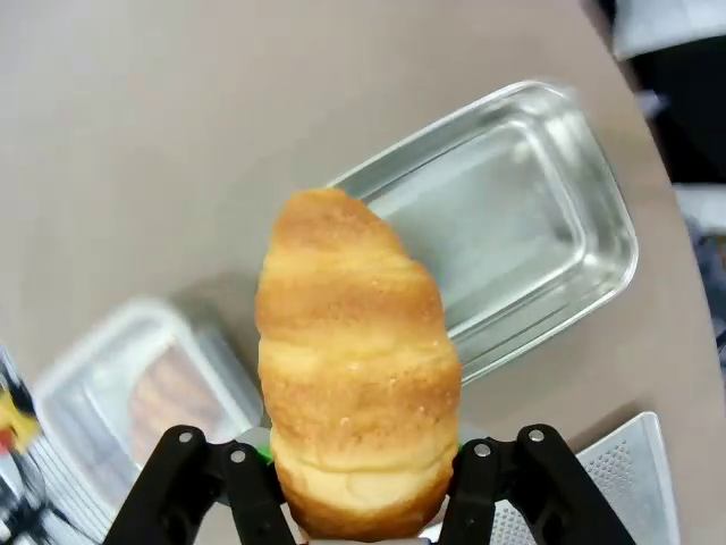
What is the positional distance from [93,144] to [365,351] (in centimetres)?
30.4

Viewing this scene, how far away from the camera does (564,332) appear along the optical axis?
0.857 ft

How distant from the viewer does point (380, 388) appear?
0.275 feet

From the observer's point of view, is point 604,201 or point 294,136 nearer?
point 604,201

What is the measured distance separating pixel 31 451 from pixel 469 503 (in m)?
0.81

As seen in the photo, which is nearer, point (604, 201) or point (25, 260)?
point (604, 201)

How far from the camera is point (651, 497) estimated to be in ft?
0.92

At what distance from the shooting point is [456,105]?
0.24 metres

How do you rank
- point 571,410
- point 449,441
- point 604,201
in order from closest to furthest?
point 449,441, point 604,201, point 571,410

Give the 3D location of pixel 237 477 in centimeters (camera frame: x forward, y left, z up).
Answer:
(9.1, 3.1, -4.9)

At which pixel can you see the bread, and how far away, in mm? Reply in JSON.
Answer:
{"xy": [359, 363], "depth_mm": 85}

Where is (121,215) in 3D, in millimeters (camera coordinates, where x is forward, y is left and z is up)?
(272, 184, 49)

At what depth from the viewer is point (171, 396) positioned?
0.837ft

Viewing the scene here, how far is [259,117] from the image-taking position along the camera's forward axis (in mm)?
251

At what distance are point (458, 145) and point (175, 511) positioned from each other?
235 mm

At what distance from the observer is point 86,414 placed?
28.7 cm

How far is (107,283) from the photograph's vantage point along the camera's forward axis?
0.931 ft
